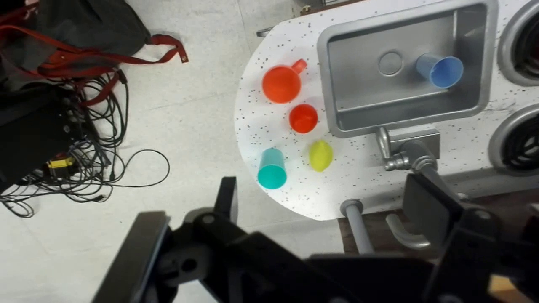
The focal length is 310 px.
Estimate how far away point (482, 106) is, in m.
0.480
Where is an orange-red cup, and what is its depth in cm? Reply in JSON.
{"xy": [281, 84], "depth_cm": 45.5}
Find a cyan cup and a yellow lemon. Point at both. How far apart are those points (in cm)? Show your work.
Cyan cup: pixel (272, 168), depth ≈ 48.8 cm
Yellow lemon: pixel (321, 156), depth ≈ 51.7 cm
Difference in the image plane ≈ 8.5 cm
Depth difference = 51.7 - 48.8 = 2.9 cm
Total distance = √(difference in the image plane² + depth difference²) = √(8.5² + 2.9²) = 9.0 cm
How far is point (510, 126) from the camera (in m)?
0.489
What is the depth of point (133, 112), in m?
1.120
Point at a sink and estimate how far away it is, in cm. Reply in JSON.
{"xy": [362, 82], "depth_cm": 54.3}
